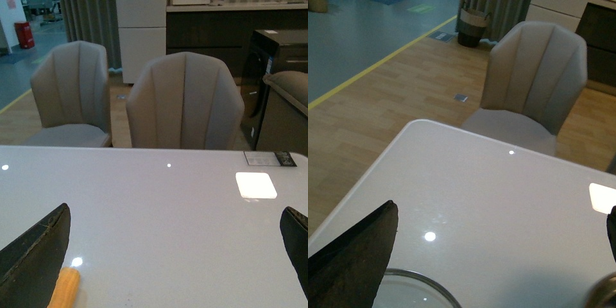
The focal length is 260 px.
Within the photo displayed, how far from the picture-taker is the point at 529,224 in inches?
18.96

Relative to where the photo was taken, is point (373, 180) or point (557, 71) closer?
point (373, 180)

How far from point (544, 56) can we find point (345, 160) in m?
1.237

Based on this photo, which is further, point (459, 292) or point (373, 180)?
point (373, 180)

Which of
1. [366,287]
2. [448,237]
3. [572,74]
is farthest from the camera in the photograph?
[572,74]

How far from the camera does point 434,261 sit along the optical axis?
398 millimetres

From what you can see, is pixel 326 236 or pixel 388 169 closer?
pixel 326 236

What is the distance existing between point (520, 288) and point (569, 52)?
3.722ft

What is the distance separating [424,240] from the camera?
424mm

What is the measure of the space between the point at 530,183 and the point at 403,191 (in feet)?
0.902

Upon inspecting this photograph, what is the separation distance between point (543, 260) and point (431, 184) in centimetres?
25.4

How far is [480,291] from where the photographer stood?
0.371 metres

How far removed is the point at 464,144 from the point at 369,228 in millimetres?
563

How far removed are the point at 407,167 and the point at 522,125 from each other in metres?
0.903

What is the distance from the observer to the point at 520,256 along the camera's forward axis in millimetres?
427

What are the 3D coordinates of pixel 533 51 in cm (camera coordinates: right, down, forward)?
(35.1, -50.6, 125.3)

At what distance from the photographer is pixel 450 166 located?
571 mm

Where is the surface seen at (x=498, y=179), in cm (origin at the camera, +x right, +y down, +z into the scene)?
(8.1, 5.6, 56.4)

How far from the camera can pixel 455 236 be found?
0.438 m

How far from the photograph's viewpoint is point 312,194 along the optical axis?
1.318m

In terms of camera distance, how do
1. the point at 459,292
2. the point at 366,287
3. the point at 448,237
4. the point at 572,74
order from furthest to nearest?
the point at 572,74 > the point at 448,237 > the point at 459,292 > the point at 366,287

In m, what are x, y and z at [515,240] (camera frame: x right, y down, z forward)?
(0.096, 0.154, 0.451)

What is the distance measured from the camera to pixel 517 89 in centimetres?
135.1

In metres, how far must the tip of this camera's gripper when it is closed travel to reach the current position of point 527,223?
0.414

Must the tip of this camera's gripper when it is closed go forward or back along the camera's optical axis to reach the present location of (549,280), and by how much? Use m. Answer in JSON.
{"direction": "forward", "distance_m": 0.298}

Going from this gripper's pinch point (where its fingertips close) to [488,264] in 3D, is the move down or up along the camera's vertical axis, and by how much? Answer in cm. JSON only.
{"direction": "down", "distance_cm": 15.5}

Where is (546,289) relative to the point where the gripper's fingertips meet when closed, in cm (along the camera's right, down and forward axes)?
(11.7, 18.9, 28.6)
